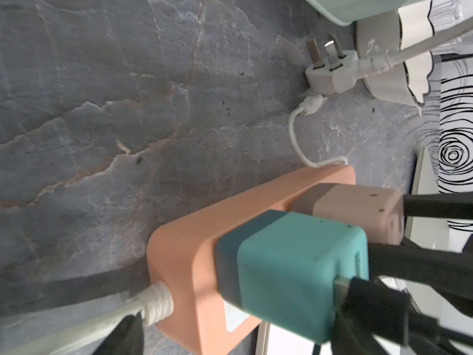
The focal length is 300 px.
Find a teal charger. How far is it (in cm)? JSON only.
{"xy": [281, 258], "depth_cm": 9.9}
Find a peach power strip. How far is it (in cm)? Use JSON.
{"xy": [206, 326], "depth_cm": 11.5}
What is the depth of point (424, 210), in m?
0.156
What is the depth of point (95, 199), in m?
0.116
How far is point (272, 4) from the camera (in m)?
0.199
